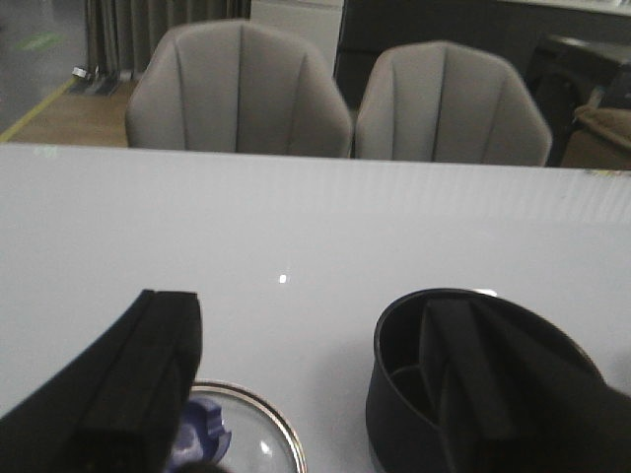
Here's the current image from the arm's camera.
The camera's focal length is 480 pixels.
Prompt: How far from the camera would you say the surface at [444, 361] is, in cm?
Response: 9.5

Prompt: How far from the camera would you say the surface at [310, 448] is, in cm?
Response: 38.2

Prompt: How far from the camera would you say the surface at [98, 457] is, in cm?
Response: 7.1

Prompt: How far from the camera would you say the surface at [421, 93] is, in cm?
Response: 119.5

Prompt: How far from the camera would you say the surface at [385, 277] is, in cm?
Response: 59.6

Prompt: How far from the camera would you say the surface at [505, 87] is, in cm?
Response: 118.5

